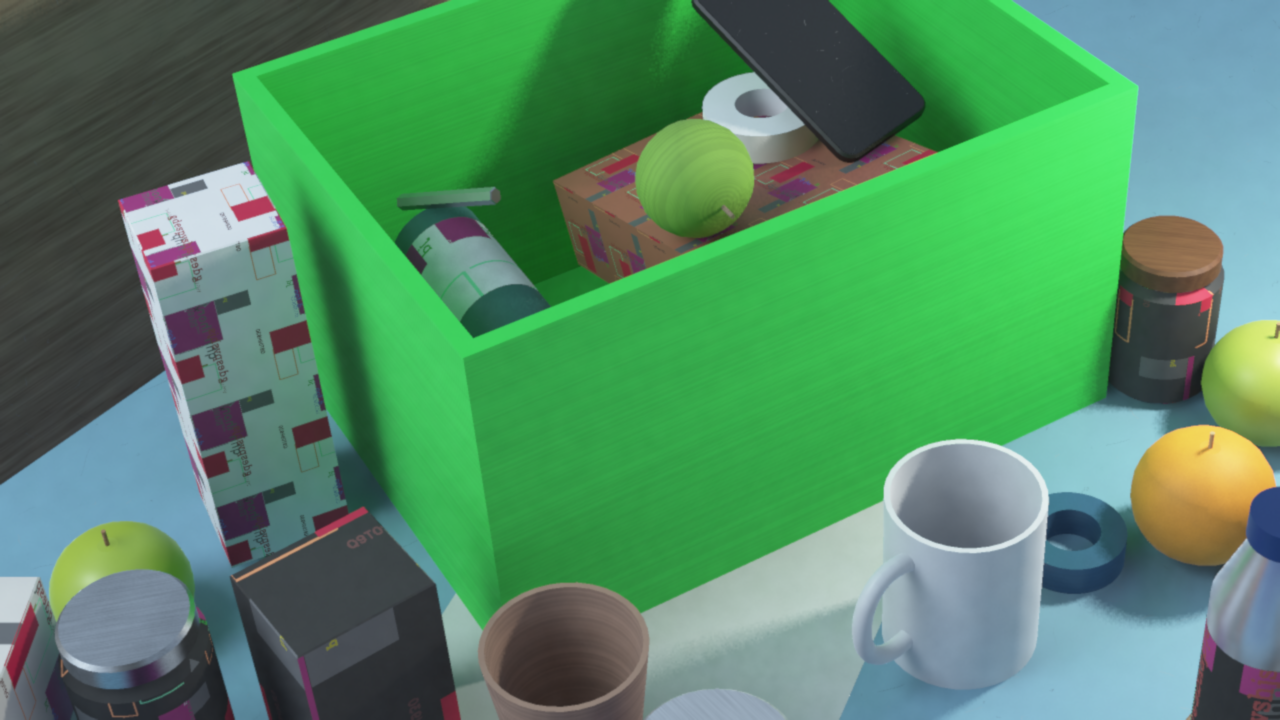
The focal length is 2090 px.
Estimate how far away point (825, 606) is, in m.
1.138
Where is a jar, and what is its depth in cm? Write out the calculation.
Position in the image: (1165, 308)
Opposite edges: (1158, 403), (1177, 216)
Apparent span = √((1177 - 1158)² + (403 - 216)²) = 188 px
Actual span ≈ 11.1 cm
Depth = focal length × actual span / apparent span = 2090 × 11.1 / 188 = 123.4 cm
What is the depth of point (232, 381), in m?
1.114
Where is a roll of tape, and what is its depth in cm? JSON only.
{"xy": [757, 133], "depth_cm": 120.8}
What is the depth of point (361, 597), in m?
0.989
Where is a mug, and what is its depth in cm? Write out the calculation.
Position in the image: (953, 590)
Opposite edges: (931, 683), (989, 443)
Apparent span = √((989 - 931)² + (683 - 443)²) = 247 px
Actual span ≈ 12.8 cm
Depth = focal length × actual span / apparent span = 2090 × 12.8 / 247 = 108.3 cm
